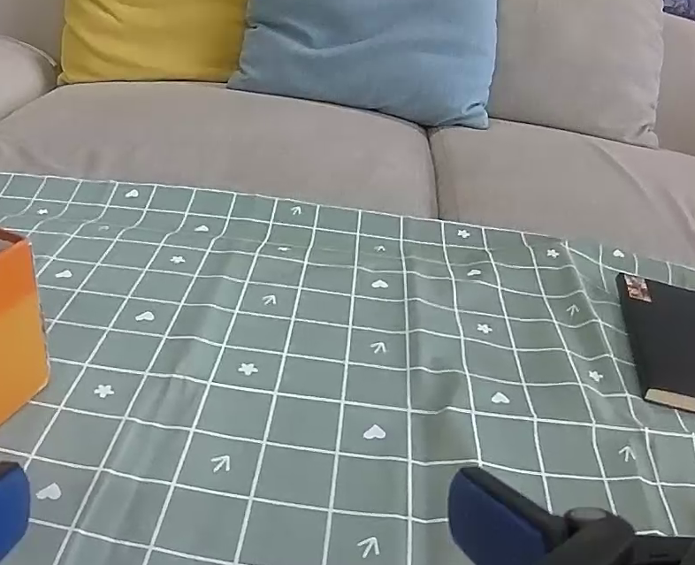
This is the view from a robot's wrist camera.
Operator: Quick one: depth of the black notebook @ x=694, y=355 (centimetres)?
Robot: 55.4 centimetres
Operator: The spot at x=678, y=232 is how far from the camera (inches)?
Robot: 32.0 inches
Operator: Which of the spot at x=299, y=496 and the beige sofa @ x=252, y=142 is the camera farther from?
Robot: the beige sofa @ x=252, y=142
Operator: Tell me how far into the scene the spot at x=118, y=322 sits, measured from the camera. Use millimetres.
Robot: 512 millimetres
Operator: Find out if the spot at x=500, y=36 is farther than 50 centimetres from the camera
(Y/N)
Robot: Y
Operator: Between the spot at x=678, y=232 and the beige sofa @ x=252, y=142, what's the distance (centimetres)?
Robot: 59.0 centimetres
